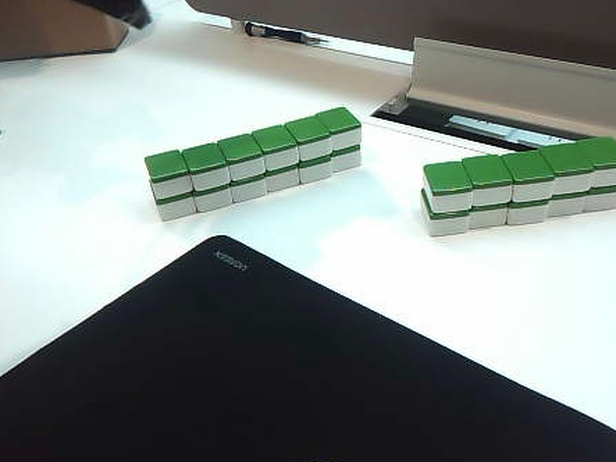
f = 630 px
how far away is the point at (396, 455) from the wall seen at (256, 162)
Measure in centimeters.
The distance is about 30.7 cm.

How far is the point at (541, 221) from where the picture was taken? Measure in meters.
Looks like 0.520 m.

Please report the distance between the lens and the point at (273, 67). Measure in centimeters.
Estimated at 84.0 cm.

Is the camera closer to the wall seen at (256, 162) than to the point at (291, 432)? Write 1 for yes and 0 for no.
0

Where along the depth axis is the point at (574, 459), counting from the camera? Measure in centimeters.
The camera is 33.9 cm from the point at (574, 459).

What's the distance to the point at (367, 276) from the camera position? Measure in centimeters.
49.0 cm or so.

